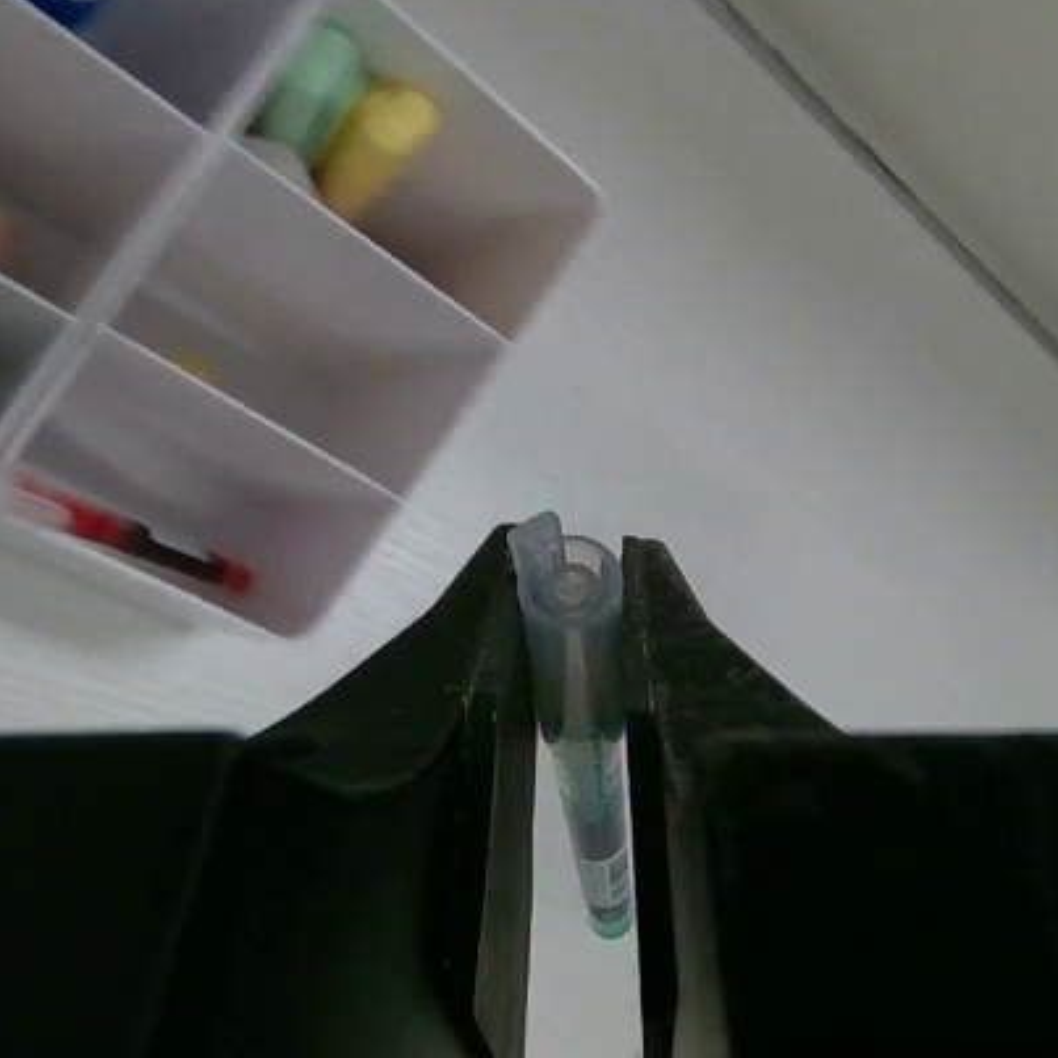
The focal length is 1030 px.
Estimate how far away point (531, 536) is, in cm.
12.6
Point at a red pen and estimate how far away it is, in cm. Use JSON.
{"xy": [124, 536], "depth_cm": 27.8}
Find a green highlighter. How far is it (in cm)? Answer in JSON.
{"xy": [316, 87], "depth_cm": 26.3}
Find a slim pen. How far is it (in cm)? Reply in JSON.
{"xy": [584, 744], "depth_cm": 12.6}
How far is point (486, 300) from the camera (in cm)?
31.8
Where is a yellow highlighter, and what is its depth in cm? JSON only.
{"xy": [384, 143], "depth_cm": 27.7}
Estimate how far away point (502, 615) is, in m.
0.108
